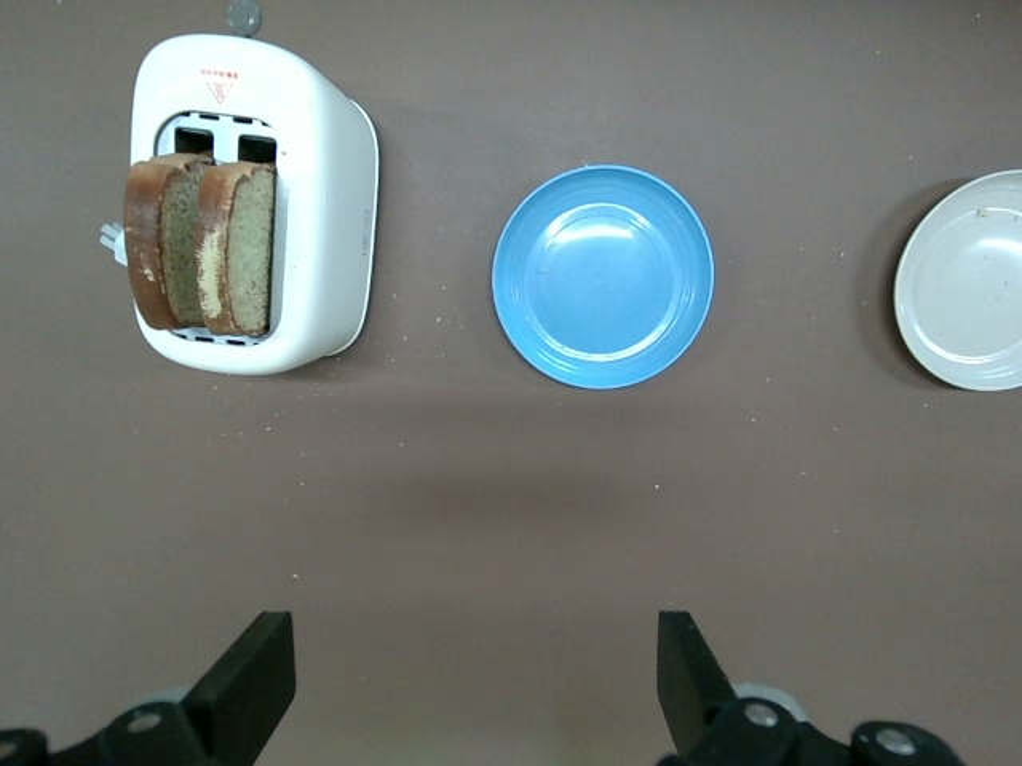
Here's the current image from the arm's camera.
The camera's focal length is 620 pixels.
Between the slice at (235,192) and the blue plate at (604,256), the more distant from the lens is the blue plate.
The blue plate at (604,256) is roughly eight inches across.
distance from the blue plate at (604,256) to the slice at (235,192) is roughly thirteen inches
